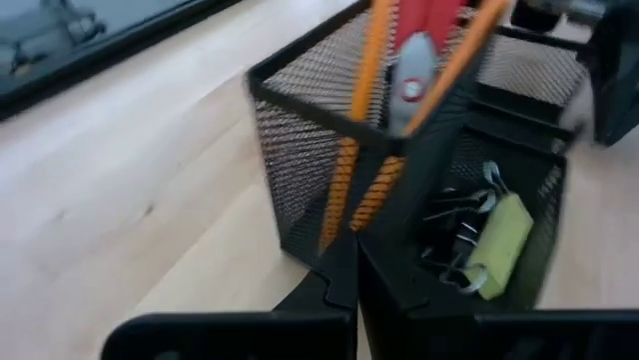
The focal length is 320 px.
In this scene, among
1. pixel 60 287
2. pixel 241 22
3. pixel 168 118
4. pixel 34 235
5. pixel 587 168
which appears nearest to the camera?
pixel 60 287

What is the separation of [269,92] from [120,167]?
6.66 inches

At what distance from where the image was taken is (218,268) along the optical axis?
0.170m

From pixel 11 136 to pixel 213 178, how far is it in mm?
168

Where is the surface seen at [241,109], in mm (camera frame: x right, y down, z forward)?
(-66, -60, 262)

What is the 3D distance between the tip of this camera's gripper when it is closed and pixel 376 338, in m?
0.036

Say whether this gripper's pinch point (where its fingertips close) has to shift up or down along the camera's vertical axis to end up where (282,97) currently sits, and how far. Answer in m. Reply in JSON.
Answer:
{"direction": "up", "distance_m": 0.046}

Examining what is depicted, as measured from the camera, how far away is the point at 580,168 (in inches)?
8.56

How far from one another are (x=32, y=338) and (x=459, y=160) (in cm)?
25.2

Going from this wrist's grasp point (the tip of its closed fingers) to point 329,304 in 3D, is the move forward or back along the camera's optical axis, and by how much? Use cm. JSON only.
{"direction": "back", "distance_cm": 5.0}

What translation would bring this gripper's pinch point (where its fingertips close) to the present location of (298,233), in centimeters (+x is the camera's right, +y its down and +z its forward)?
(-2.2, 0.5, 5.0)

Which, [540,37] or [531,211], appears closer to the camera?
[531,211]

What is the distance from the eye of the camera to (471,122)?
0.242m

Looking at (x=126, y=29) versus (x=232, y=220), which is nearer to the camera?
(x=232, y=220)

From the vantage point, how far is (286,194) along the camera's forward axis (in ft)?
0.458

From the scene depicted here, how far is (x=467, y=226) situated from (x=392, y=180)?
9.0 centimetres

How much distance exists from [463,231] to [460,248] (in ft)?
0.035

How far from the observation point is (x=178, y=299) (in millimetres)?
159

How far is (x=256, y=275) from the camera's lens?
16.7 centimetres

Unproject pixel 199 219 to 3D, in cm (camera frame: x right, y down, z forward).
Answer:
(-7.3, 2.1, 19.1)

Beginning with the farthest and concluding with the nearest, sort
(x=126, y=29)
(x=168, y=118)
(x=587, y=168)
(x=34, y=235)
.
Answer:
(x=126, y=29) → (x=168, y=118) → (x=587, y=168) → (x=34, y=235)

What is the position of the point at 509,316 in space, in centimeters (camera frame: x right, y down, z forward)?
(2.0, 1.4, 3.5)

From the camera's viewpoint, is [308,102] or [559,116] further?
[559,116]

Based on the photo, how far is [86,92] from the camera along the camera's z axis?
0.280m

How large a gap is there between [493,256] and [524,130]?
130mm

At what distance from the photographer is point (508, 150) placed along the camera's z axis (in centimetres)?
22.7

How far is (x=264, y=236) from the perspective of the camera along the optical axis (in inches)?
7.20
